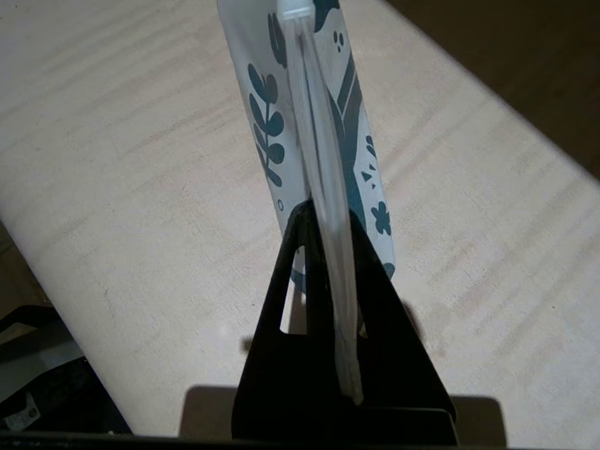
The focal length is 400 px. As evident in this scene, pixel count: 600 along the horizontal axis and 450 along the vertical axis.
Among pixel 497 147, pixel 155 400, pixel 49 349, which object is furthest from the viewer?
pixel 49 349

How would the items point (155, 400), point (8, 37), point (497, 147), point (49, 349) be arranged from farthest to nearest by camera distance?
1. point (49, 349)
2. point (8, 37)
3. point (497, 147)
4. point (155, 400)

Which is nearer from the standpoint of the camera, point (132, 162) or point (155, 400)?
point (155, 400)

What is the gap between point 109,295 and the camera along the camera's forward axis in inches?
6.24

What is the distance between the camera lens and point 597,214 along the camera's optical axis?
0.525ft

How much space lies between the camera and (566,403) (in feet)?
0.464

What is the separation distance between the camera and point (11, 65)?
0.191 m

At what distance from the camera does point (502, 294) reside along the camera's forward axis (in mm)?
153

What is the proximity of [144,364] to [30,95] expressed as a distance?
13.8 cm

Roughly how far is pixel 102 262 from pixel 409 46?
0.164 m

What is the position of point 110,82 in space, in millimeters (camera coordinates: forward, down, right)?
(186, -67, -89)

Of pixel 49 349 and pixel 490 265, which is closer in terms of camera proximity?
pixel 490 265

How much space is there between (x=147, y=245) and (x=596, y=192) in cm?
18.1

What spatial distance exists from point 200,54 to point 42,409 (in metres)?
0.721

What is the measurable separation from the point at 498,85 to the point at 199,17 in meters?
0.142

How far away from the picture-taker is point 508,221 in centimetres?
16.0

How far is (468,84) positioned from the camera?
7.02 inches

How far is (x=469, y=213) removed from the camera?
0.531 feet

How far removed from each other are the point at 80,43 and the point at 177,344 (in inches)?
6.03

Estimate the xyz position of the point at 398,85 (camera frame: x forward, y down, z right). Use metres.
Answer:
(0.179, -0.062, 0.043)

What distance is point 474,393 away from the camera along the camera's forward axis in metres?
0.143

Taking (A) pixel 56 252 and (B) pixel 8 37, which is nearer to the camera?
(A) pixel 56 252

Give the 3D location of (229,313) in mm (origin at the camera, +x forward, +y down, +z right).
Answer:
(154, 34, -27)
